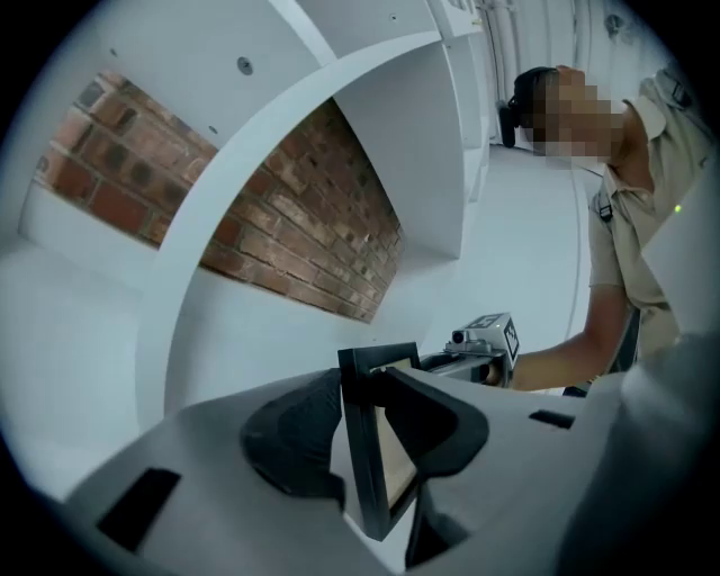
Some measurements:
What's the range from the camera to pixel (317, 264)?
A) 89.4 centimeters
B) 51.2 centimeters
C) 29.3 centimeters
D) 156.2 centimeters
B
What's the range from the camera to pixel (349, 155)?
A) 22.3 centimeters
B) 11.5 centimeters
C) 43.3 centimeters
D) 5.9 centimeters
C
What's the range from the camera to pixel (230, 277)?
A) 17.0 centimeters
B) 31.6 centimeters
B
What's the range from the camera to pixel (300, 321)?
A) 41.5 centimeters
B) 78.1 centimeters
A
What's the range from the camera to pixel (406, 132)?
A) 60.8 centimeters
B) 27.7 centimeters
B
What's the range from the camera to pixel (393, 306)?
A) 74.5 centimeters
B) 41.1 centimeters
A
